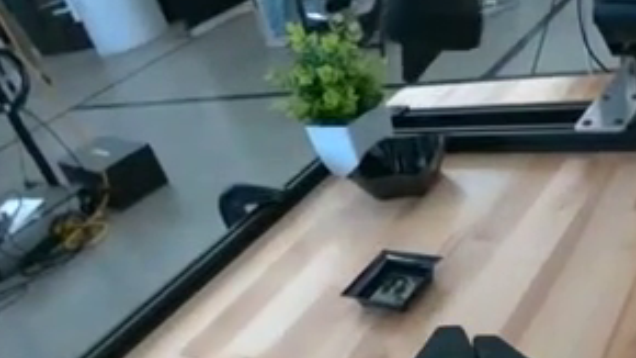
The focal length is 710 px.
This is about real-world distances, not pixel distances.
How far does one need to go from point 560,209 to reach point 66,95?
17.671ft

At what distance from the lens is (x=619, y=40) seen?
22.82 inches

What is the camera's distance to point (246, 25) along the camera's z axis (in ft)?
19.738

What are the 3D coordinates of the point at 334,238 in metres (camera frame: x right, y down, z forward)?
(0.018, 0.057, 0.682)

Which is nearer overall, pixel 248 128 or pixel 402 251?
pixel 402 251

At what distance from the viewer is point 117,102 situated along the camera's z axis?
5.200 m

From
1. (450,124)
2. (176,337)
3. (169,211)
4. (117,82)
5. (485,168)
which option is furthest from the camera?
(117,82)

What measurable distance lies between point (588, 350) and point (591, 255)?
0.104m

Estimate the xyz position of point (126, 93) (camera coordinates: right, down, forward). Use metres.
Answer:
(-1.333, -0.593, 5.329)

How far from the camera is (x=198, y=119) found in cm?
438.7

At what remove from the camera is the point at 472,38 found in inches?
17.47

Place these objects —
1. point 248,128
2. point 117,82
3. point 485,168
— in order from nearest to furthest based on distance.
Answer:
1. point 485,168
2. point 248,128
3. point 117,82

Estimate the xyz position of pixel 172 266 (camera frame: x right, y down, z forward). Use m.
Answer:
(-0.566, 0.353, 2.896)

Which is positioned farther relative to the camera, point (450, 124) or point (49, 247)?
point (49, 247)

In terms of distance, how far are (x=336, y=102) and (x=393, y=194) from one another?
10.8 cm

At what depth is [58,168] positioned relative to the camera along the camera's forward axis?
155.96 inches

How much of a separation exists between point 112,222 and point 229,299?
2.996 metres

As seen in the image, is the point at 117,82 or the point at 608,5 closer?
the point at 608,5

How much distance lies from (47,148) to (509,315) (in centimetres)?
407.0

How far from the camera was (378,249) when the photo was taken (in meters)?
0.636

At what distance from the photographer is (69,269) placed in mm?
3217

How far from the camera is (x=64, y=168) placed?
3.864 meters

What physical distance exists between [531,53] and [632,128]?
2.971 m
